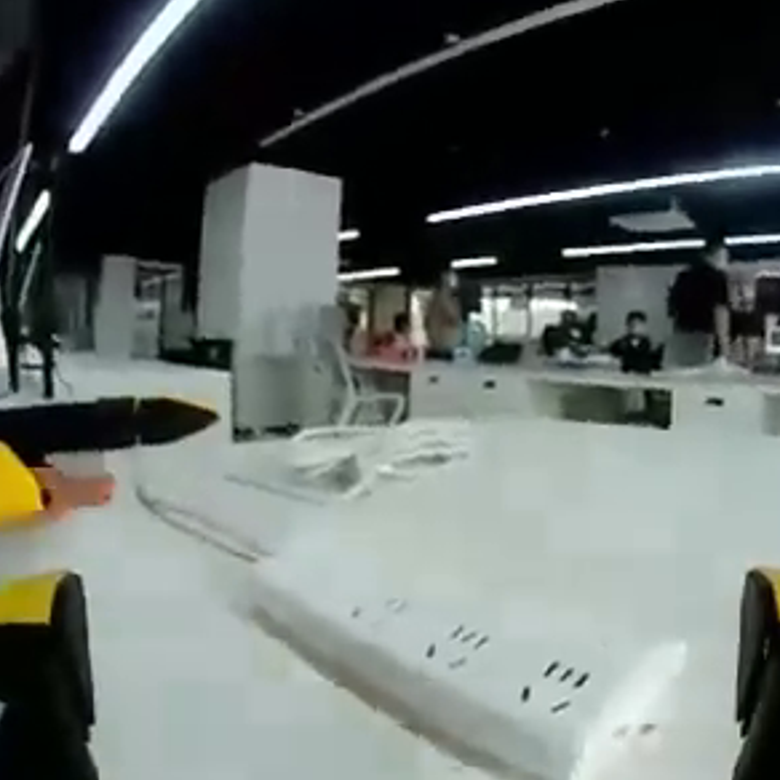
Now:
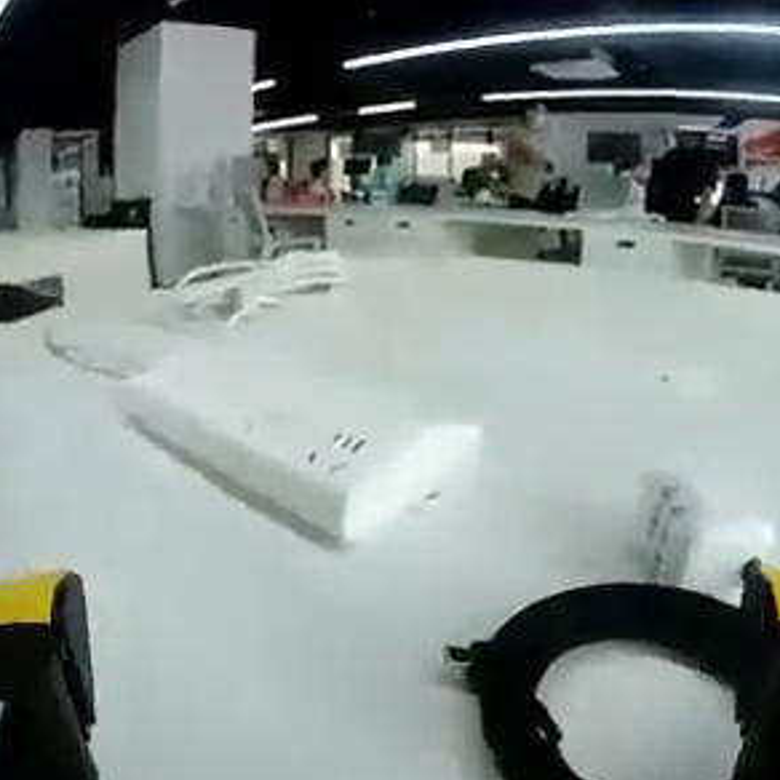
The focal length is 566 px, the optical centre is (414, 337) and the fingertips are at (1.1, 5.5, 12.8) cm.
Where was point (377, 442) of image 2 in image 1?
[599, 673]
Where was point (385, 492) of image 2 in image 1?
[605, 731]
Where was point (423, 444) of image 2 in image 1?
[640, 674]
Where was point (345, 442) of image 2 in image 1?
[564, 674]
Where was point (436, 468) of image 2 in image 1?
[652, 699]
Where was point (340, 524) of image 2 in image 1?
[562, 774]
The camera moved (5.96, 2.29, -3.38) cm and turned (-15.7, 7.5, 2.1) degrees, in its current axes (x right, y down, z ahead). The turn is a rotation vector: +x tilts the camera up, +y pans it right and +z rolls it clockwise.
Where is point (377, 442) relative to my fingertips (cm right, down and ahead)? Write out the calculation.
Same point in image 1: (599, 673)
Lens distortion: too large to triangulate
Estimated depth ≈ 23.3 cm
Right of the camera = (x − centre x) × depth ÷ focal length = (377 − 414) × 23.3 ÷ 566 = -1.5 cm
Down from the camera = (y − centre y) × depth ÷ focal length = (442 − 337) × 23.3 ÷ 566 = 4.3 cm
From the fingertips = (right, down, depth) − fingertips = (-1.5, 4.3, 23.3) − (1.1, 5.5, 12.8) = (-2.6, -1.2, 10.5) cm
Would closing now pinch that exact spot? no
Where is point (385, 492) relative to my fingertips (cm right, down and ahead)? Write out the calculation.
Same point in image 1: (605, 731)
Lens distortion: too large to triangulate
Estimated depth ≈ 22.2 cm
Right of the camera ≈ -1.1 cm
Down from the camera ≈ 6.3 cm
From the fingertips = (right, down, depth) − fingertips = (-1.1, 6.3, 22.2) − (1.1, 5.5, 12.8) = (-2.2, 0.8, 9.4) cm
Would closing now pinch that exact spot? no
